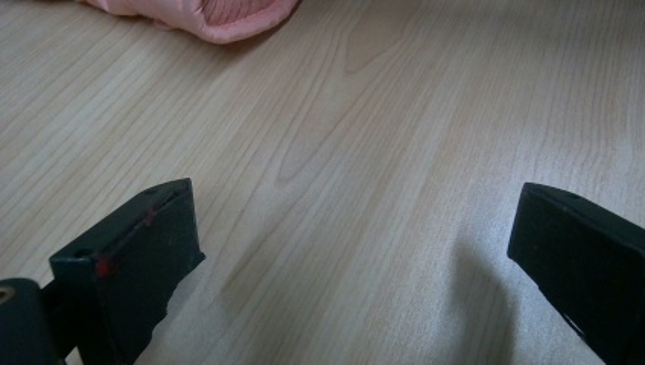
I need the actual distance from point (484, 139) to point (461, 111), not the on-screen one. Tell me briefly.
About 1.5 cm, straight-line.
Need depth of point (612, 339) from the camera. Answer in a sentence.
Its depth is about 6.2 cm.
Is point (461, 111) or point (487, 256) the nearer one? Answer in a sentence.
Pretty sure it's point (487, 256).
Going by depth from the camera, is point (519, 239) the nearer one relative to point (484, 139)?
Yes
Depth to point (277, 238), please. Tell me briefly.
Estimated at 11.3 cm.
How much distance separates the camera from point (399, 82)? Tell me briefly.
Looks like 14.1 cm.
